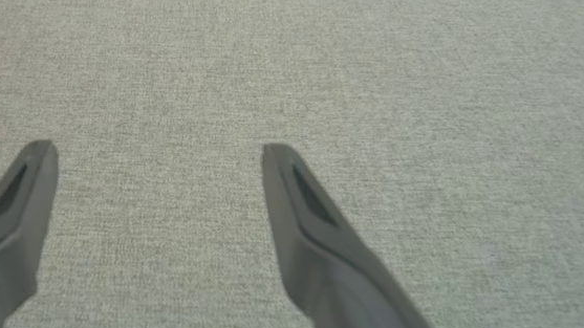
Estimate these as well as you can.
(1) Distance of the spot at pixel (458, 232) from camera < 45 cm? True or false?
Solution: True.
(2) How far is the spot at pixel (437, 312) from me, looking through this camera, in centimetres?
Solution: 18.3 cm.
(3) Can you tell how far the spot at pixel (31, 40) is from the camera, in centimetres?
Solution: 23.5 cm.
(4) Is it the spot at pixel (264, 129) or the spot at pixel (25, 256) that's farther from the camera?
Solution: The spot at pixel (264, 129).
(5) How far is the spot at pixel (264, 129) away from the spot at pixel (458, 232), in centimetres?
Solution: 7.7 cm.
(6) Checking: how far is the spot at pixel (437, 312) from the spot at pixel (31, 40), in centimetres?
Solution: 20.8 cm.
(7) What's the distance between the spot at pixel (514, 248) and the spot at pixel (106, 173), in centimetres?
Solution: 14.4 cm.
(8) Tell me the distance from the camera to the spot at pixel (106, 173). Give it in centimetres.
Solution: 19.1 cm.
